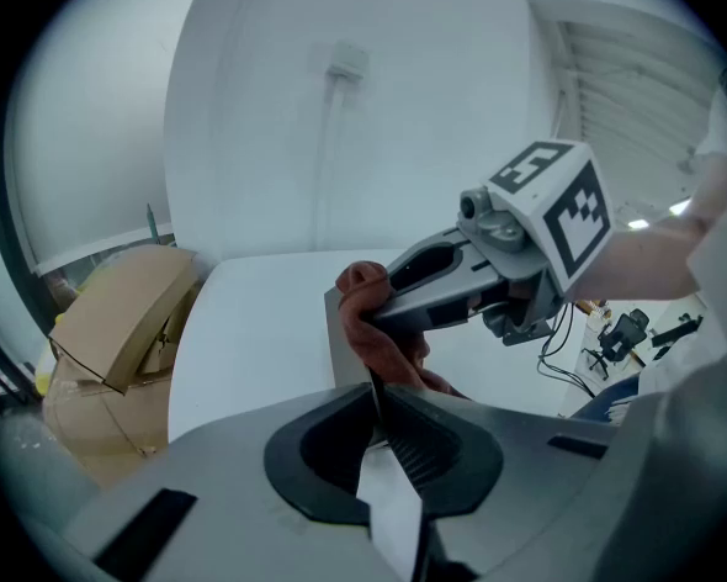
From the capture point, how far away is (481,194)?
0.369 feet

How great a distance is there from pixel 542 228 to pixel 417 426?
0.372 feet

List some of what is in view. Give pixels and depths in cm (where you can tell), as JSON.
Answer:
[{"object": "cloth", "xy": [361, 333], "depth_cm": 12.4}, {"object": "wall socket", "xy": [345, 65]}]

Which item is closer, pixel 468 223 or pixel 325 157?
pixel 468 223

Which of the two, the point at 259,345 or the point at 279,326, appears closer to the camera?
the point at 259,345

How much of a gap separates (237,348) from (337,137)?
1.638 feet

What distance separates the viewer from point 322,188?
44.8 centimetres

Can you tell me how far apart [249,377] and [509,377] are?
0.398 metres

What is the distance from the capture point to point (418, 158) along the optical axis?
1.652 ft

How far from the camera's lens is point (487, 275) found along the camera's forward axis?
9.9 centimetres

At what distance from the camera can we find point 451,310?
11.3cm

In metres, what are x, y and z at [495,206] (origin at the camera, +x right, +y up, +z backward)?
(0.094, 0.062, -0.109)

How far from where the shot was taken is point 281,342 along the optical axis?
0.865 ft

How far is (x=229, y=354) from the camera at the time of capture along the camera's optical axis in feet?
0.739

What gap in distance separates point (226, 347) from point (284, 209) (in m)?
0.348

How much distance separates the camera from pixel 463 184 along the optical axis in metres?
0.620

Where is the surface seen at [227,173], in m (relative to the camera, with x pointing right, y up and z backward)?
(-0.292, 0.251, -0.313)
